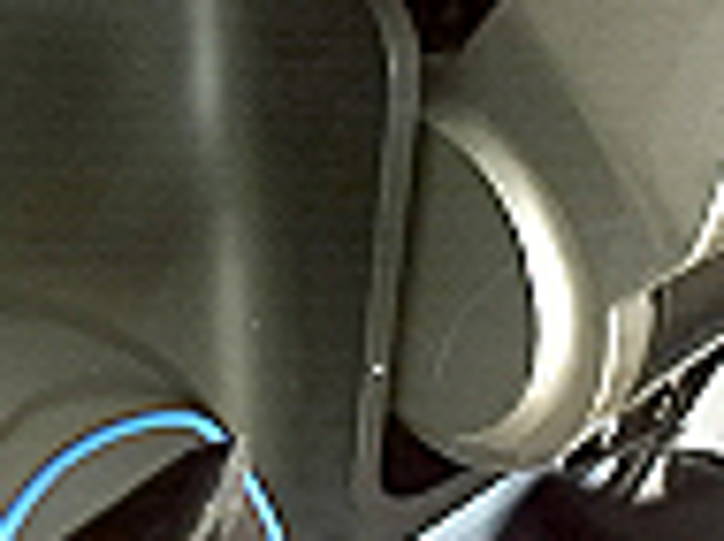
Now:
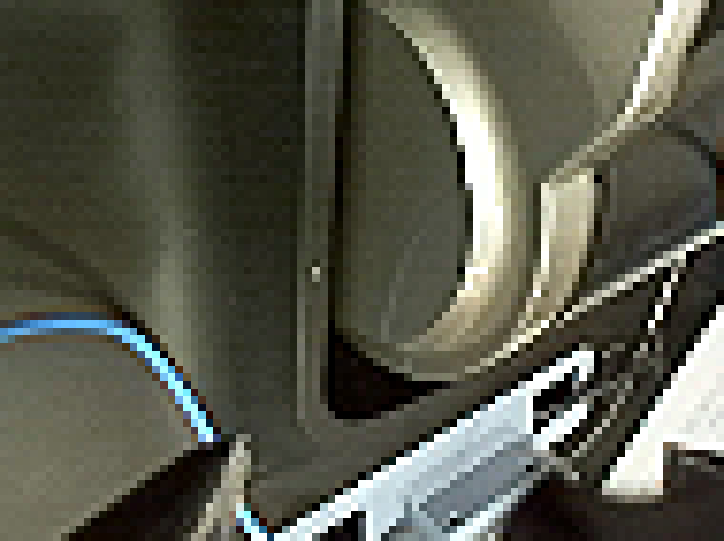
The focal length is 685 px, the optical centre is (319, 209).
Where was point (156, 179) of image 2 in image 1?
[228, 276]
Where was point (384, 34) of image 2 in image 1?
[454, 157]
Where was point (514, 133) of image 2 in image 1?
[582, 256]
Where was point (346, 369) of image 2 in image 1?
[402, 453]
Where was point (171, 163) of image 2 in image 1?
[242, 262]
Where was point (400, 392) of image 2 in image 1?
[443, 470]
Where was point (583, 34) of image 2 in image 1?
[649, 177]
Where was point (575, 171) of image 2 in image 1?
[639, 297]
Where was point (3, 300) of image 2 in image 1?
[88, 396]
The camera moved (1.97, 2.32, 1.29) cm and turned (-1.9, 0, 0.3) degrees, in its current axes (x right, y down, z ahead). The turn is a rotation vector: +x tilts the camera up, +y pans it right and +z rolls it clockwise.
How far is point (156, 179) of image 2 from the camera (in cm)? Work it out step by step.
In image 1: (228, 276)
Lens distortion: small
Without the rotation = (228, 276) rotated by (1.9, 0, -0.3) degrees = (229, 254)
Shift in y = 254 − 179 = 75 px
Pixels from centre = 254 − 209 = 45 px
Depth = (focal length × move down − pixels from centre × move ahead) / shift = (685 × 2.32 − 45 × 1.29) / 75 = (1589.2 − 58.05) / 75 = 1531.15 / 75 = 20.4 cm
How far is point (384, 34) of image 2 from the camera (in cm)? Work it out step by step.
In image 1: (454, 157)
Lens distortion: small
Without the rotation = (454, 157) rotated by (1.9, 0, -0.3) degrees = (454, 133)
Shift in y = 133 − 34 = 99 px
Pixels from centre = 133 − 209 = -76 px
Depth = (focal length × move down − pixels from centre × move ahead) / shift = (685 × 2.32 − (-76) × 1.29) / 99 = (1589.2 − (-98.04)) / 99 = 1687.24 / 99 = 17.0 cm
